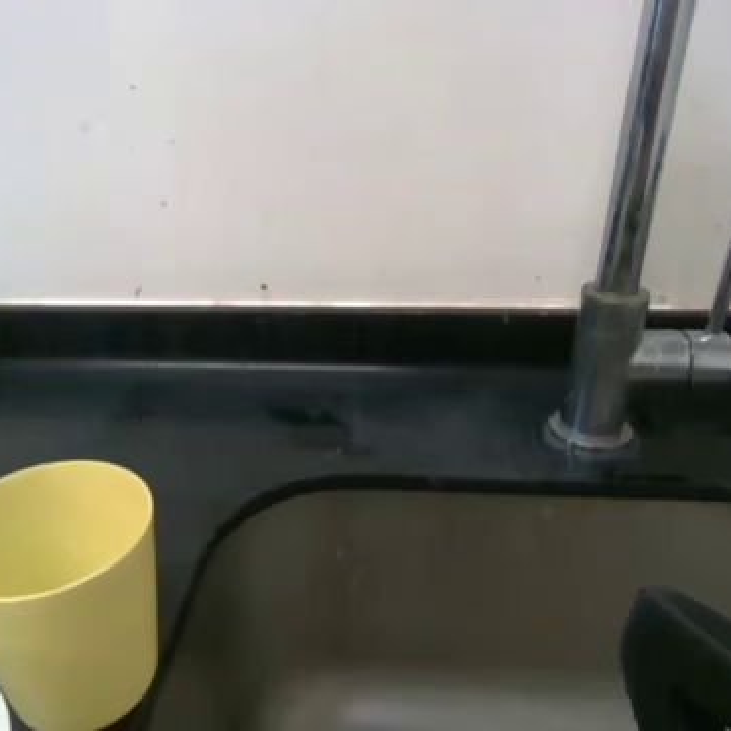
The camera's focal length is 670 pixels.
The side-to-side move that centers the gripper on the tap is 17.5 cm to the right.
Lining my fingers up with the yellow cup at (49, 528) takes a sideways move of 11.6 cm to the left.
Depth-wise, along the approach, the yellow cup at (49, 528) lies in front of the fingers by 12.0 cm.
Along the gripper's pointing direction, the tap lies ahead of the fingertips by 28.7 cm.
